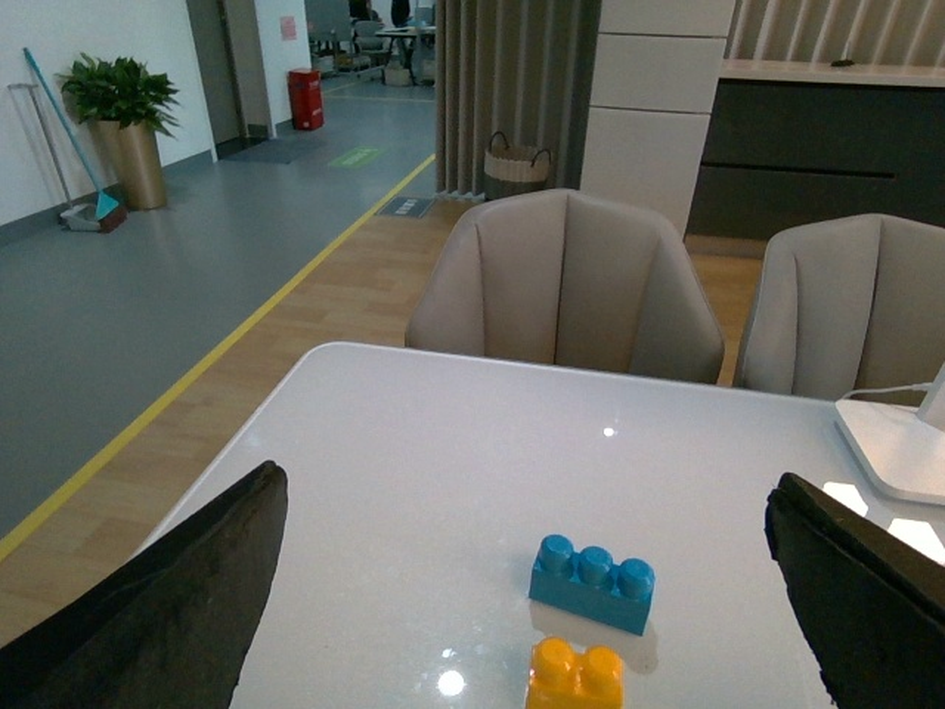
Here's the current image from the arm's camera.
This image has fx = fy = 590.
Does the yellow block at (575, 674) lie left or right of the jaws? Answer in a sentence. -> To grasp the yellow block at (575, 674), the jaws have to slide right.
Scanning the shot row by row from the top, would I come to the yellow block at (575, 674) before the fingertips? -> No.
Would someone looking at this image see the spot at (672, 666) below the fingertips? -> Yes.
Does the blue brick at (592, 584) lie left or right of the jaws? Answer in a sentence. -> To grasp the blue brick at (592, 584), the jaws have to slide right.
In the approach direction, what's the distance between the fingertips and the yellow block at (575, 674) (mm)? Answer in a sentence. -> The approach-axis offset between the TCP and the yellow block at (575, 674) is 151 millimetres.
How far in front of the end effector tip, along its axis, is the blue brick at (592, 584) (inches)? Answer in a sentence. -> Measured along the approach axis, the fingertips are short of the blue brick at (592, 584) by 9.0 inches.
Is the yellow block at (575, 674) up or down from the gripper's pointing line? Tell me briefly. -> Shift down.
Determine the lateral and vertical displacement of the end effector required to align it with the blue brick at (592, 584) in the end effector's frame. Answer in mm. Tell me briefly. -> Go 85 millimetres to the right and 302 millimetres down.
